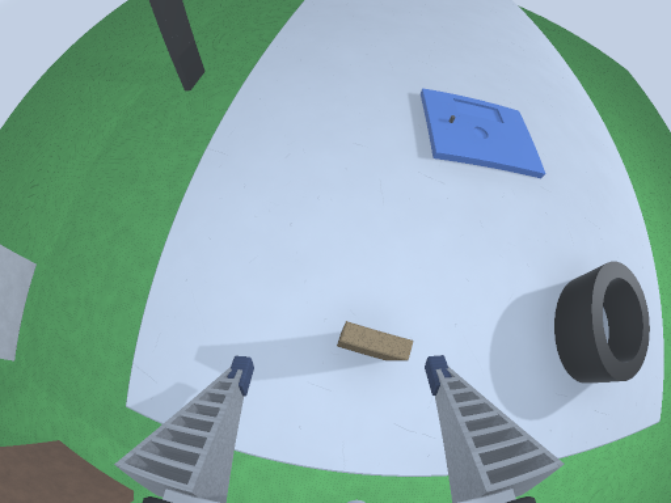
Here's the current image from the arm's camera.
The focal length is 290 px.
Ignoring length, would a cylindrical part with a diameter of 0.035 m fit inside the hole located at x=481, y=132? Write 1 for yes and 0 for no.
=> 0
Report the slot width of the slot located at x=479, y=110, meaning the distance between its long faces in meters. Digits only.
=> 0.027
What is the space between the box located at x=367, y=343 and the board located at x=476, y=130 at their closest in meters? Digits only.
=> 0.179
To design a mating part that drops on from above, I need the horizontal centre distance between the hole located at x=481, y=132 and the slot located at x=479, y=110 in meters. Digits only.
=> 0.041
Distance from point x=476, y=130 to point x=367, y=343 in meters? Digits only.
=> 0.261
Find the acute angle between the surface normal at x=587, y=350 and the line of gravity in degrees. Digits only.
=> 90
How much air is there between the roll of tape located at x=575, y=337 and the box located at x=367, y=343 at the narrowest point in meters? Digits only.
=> 0.156
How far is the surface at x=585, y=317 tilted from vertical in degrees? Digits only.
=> 1
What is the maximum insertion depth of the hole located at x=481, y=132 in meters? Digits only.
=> 0.003
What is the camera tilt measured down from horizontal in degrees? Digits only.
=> 68
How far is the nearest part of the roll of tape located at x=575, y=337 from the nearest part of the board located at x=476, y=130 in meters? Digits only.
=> 0.117
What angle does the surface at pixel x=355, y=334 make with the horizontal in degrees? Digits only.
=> 0
